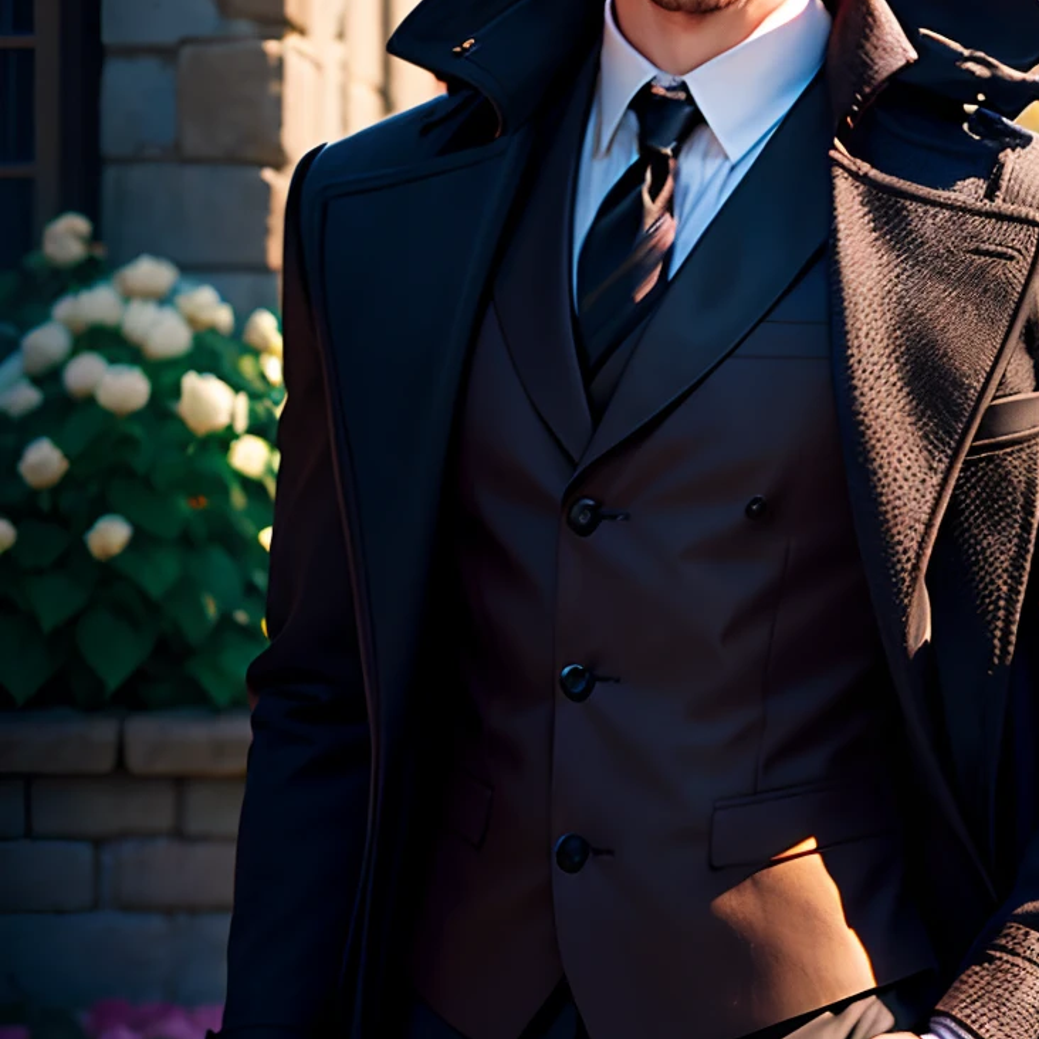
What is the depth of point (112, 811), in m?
4.199
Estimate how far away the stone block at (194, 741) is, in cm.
414.8
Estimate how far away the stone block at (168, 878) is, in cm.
420.7
